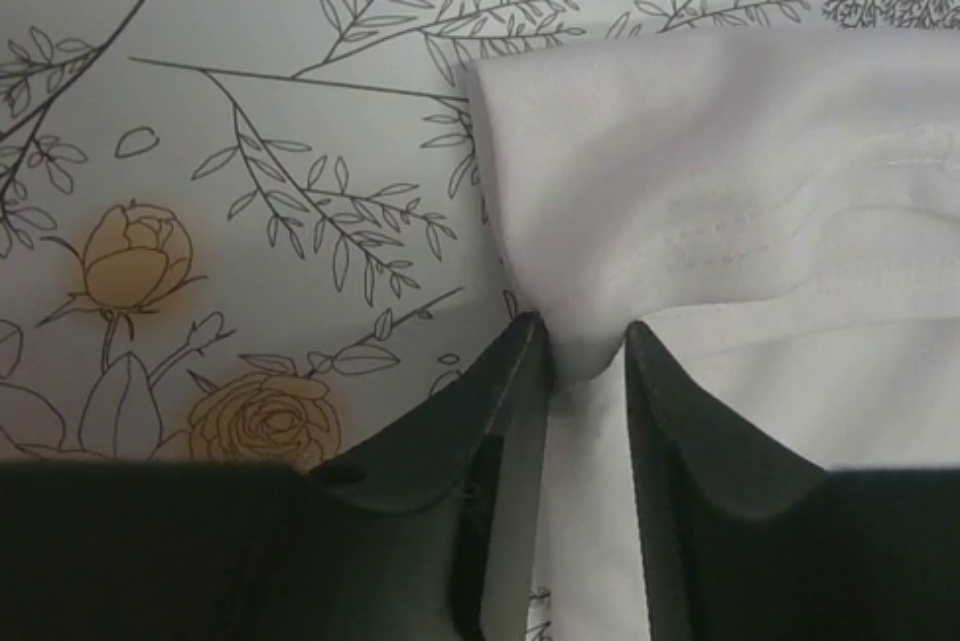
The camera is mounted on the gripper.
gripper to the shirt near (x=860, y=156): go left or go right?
right
